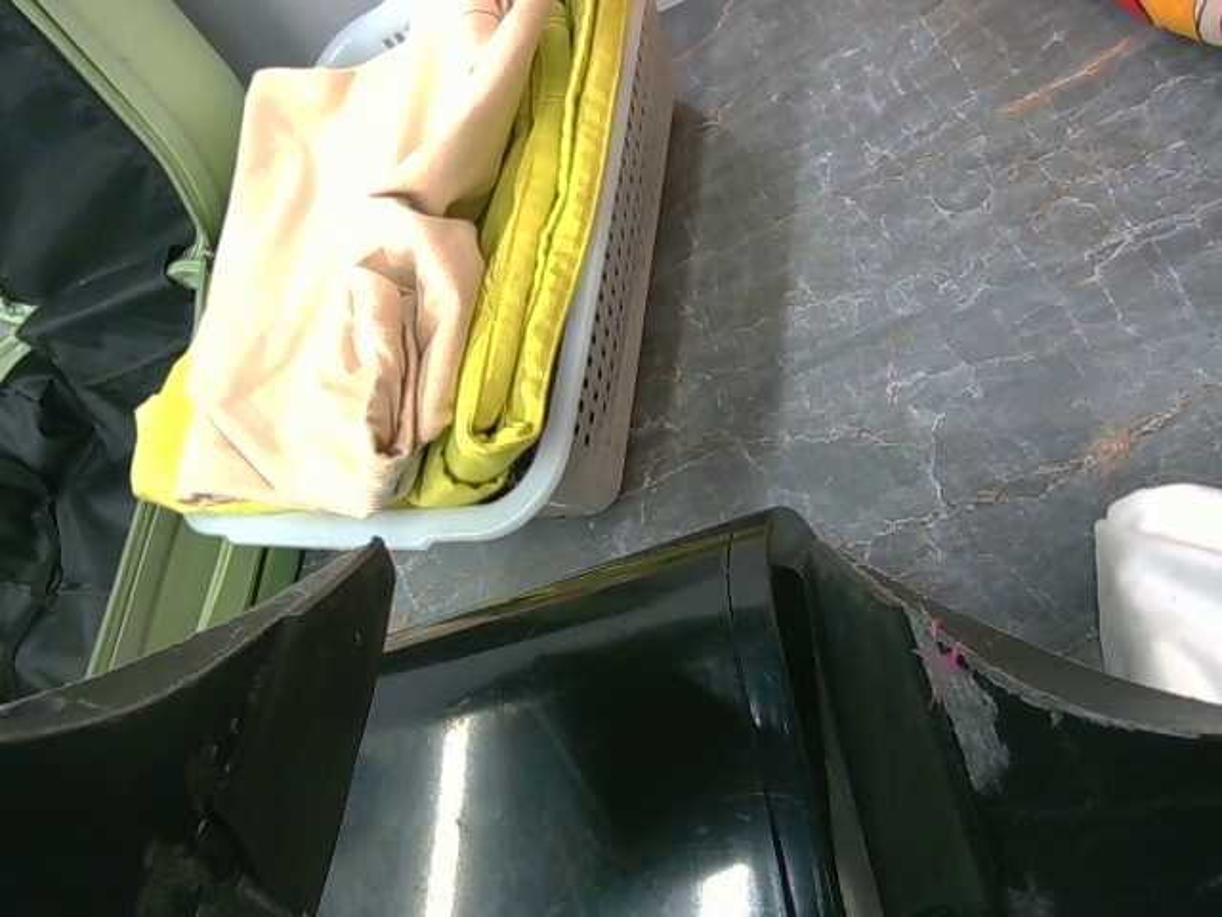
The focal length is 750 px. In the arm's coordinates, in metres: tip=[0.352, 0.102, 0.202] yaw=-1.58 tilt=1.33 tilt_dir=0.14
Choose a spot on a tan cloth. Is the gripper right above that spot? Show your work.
Tan cloth: pixel (329, 344)
Spot straight below the gripper: (625, 576)
Gap right in the picture ≈ -0.169 m
Gap up in the picture ≈ 0.138 m
Picture right, in the arm's axes = (cos(yaw), sin(yaw)) = (cos(-1.58), sin(-1.58)) = (-0.009, -1.000)
Picture up, in the arm's axes = (-sin(yaw), cos(yaw)) = (1.000, -0.009)
Move = gap right × picture right + gap up × picture up = -0.169 × (-0.009, -1.000) + 0.138 × (1.000, -0.009) = (0.140, 0.168) m
Target = tip + move = (0.352, 0.102) + (0.140, 0.168) = (0.492, 0.270) m
Length of the move = √(0.140² + 0.168²) = 0.219 m
Lined up (within 0.02 m)? 0.219 ≥ 0.02, so no
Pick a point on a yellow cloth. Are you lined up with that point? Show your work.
Yellow cloth: pixel (541, 253)
Spot straight below the gripper: (625, 576)
Gap right in the picture ≈ -0.064 m
Gap up in the picture ≈ 0.151 m
Picture right, in the arm's axes = (cos(yaw), sin(yaw)) = (cos(-1.58), sin(-1.58)) = (-0.009, -1.000)
Picture up, in the arm's axes = (-sin(yaw), cos(yaw)) = (1.000, -0.009)
Move = gap right × picture right + gap up × picture up = -0.064 × (-0.009, -1.000) + 0.151 × (1.000, -0.009) = (0.152, 0.063) m
Target = tip + move = (0.352, 0.102) + (0.152, 0.063) = (0.504, 0.165) m
Length of the move = √(0.152² + 0.063²) = 0.165 m
Lined up (within 0.02 m)? 0.165 ≥ 0.02, so no
